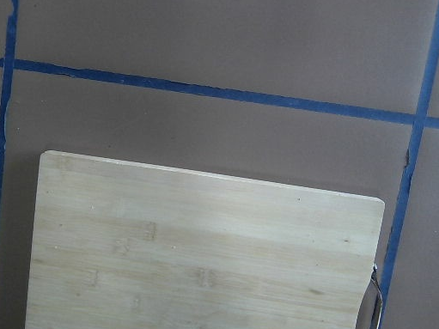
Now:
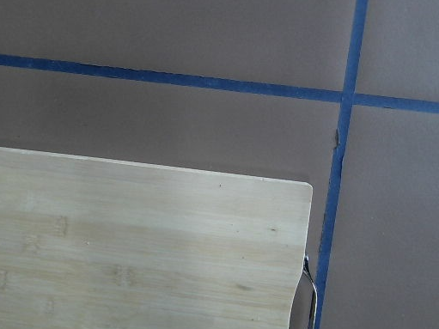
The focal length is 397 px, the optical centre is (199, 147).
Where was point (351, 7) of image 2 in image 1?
[428, 36]
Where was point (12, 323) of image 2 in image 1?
[101, 317]
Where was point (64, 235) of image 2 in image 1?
[153, 240]
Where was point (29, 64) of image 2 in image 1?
[122, 80]
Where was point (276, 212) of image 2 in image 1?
[349, 225]
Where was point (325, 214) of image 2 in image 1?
[392, 227]
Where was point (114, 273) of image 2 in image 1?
[197, 275]
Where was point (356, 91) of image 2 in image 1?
[428, 114]
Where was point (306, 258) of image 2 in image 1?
[374, 267]
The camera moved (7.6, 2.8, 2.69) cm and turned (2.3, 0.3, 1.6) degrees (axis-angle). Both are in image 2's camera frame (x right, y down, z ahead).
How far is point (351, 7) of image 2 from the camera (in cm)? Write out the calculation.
Same point in image 1: (428, 36)
Lens distortion: small
Without the rotation = (428, 36) rotated by (-2.3, -0.3, -1.6) degrees = (420, 47)
Parallax in x = 420 - 351 = 69 px
Pixels from centre = 420 - 199 = 221 px
Depth = (focal length · move right - pixels from centre · move ahead) / parallax = (397 · 7.6 - 221 · 2.69) / 69 = (3017.2 - 594.49) / 69 = 2422.71 / 69 = 35.1 cm
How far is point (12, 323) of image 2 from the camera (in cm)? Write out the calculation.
Same point in image 1: (101, 317)
Lens distortion: small
Without the rotation = (101, 317) rotated by (-2.3, -0.3, -1.6) degrees = (102, 339)
Parallax in x = 102 - 12 = 90 px
Pixels from centre = 102 - 199 = -97 px
Depth = (focal length · move right - pixels from centre · move ahead) / parallax = (397 · 7.6 - (-97) · 2.69) / 90 = (3017.2 - (-260.93)) / 90 = 3278.13 / 90 = 36.4 cm
